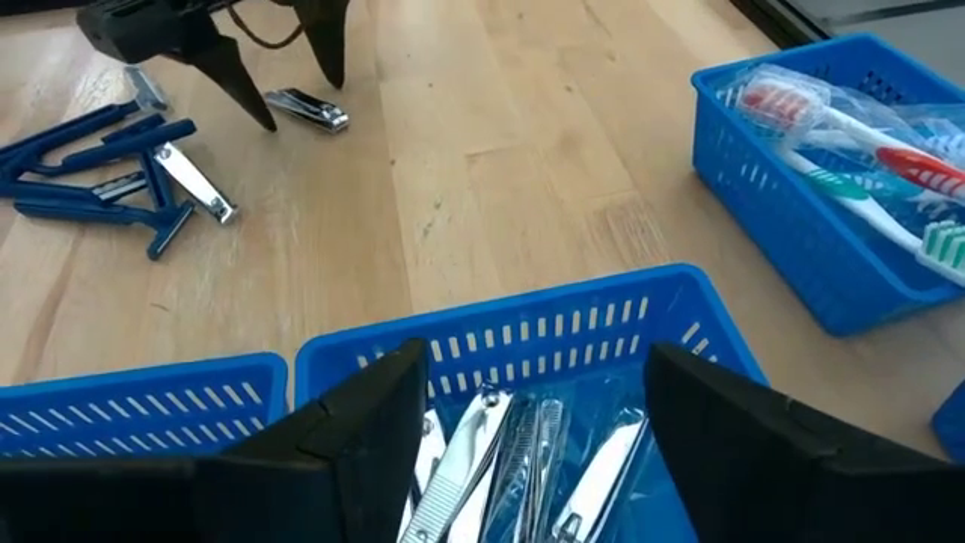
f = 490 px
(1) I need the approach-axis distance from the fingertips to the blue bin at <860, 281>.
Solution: 86 mm
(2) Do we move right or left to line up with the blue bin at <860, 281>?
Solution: right
